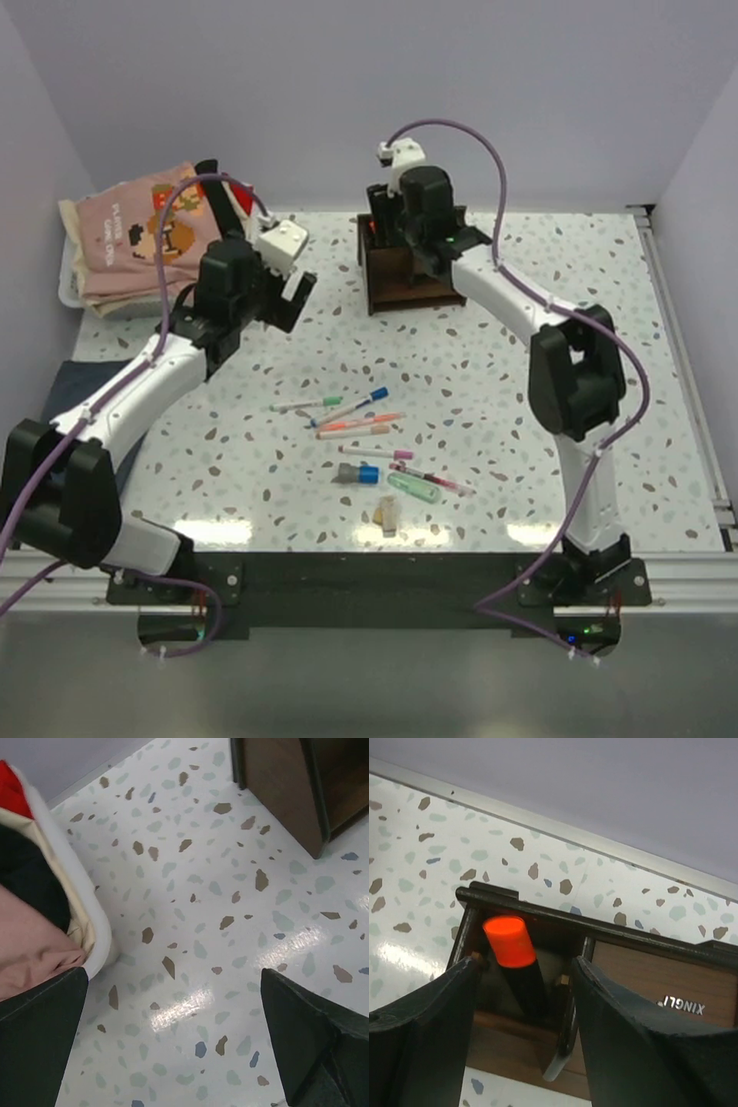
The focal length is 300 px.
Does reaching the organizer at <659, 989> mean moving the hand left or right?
Right
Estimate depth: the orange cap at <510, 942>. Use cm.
18.4 centimeters
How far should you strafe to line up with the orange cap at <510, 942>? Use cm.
Left 0.8 centimeters
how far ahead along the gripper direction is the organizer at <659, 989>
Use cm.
0.7 centimeters
